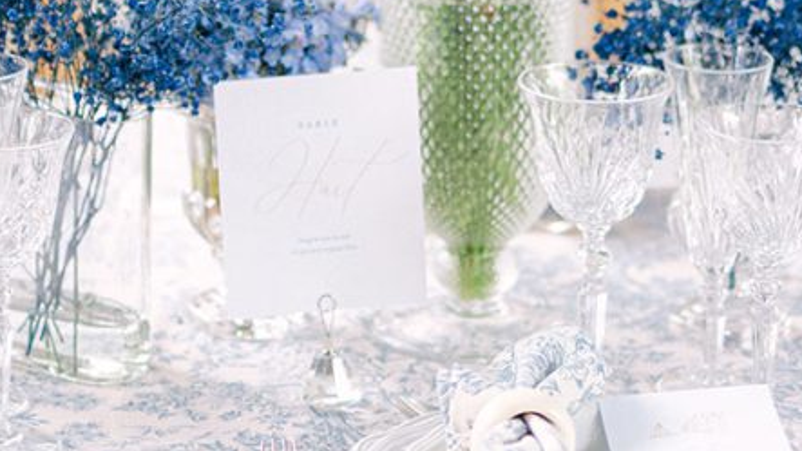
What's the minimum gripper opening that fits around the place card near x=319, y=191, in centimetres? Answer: 12 centimetres
